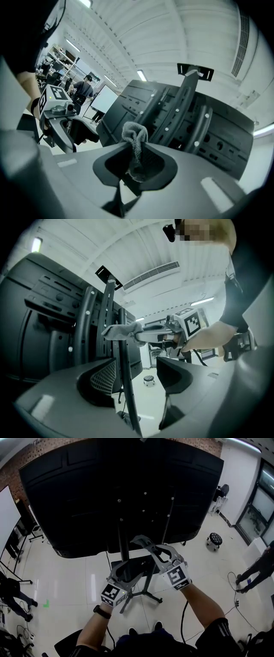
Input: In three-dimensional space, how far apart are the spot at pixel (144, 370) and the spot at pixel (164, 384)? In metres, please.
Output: 3.800m
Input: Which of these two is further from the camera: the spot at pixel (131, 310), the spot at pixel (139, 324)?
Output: The spot at pixel (131, 310)
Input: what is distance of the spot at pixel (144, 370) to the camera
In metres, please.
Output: 3.077m
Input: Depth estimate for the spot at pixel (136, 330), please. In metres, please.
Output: 0.178m
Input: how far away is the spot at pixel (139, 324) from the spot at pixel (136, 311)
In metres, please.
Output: 3.102m
